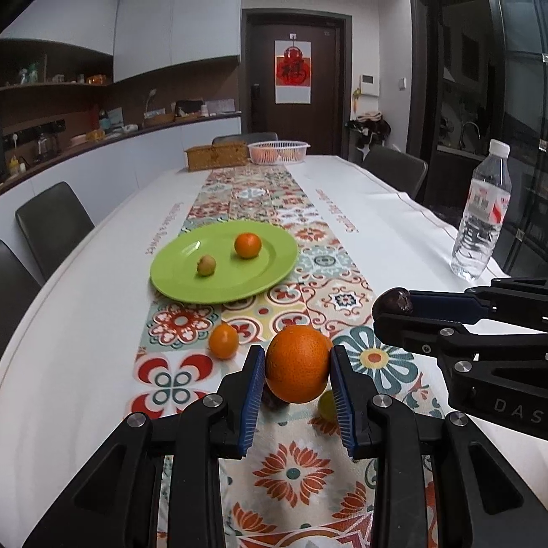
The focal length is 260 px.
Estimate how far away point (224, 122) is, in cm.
160.5
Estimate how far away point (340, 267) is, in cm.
37.1
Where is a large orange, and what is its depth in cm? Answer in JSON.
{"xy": [297, 363], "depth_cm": 11.4}
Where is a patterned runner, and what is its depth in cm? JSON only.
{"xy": [344, 301], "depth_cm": 31.1}
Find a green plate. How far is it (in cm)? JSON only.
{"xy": [181, 280], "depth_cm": 33.1}
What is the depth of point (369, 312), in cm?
29.6
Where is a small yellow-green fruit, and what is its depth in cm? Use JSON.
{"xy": [206, 265], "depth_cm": 33.3}
